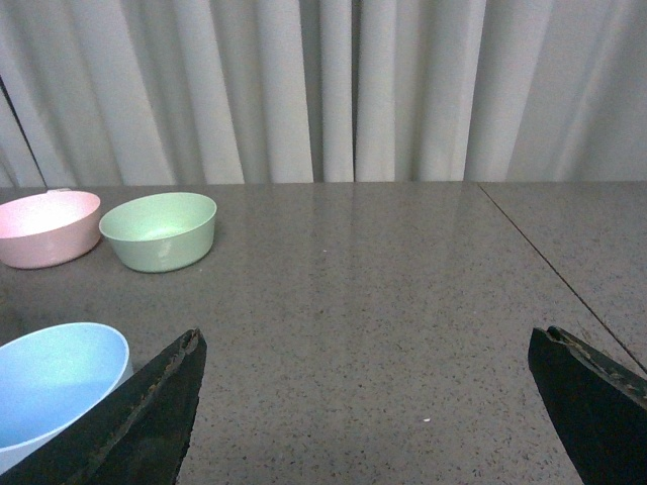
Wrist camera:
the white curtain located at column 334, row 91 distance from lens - 568 millimeters.
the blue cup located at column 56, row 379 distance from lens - 224 millimeters.
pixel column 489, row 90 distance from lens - 581 millimeters.
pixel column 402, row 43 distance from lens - 546 millimeters.
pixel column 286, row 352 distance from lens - 310 millimeters.
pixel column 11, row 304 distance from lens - 369 millimeters.
